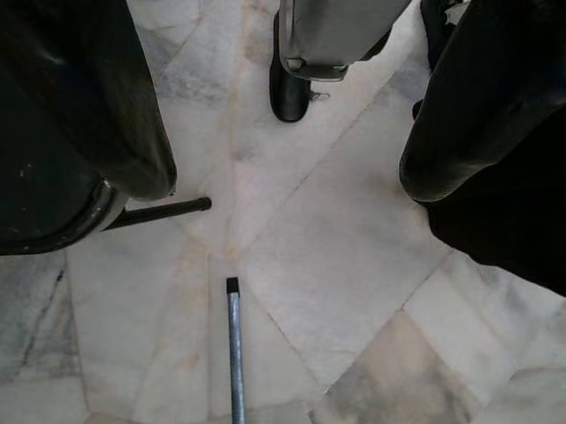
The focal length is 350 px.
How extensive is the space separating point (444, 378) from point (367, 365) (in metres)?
0.17

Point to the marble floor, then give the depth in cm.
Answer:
[292, 291], 65.9 cm

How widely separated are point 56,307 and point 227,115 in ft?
1.50

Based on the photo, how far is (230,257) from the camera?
2.104ft

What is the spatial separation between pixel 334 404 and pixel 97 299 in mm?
489

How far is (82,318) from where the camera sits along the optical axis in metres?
0.63

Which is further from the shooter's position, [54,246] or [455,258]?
[455,258]

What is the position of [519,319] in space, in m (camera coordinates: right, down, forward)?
(0.482, 0.207, 0.715)

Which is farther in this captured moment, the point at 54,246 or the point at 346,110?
the point at 346,110

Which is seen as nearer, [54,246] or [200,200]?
[54,246]

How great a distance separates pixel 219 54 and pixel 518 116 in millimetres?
610

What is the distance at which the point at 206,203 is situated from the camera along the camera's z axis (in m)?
0.61

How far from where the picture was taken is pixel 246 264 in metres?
0.65

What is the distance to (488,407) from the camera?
0.73 meters

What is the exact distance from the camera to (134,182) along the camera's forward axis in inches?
3.29

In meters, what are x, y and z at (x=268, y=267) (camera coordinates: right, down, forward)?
(-0.026, 0.091, 0.650)

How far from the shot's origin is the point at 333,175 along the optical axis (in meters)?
0.64

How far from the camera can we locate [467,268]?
27.20 inches
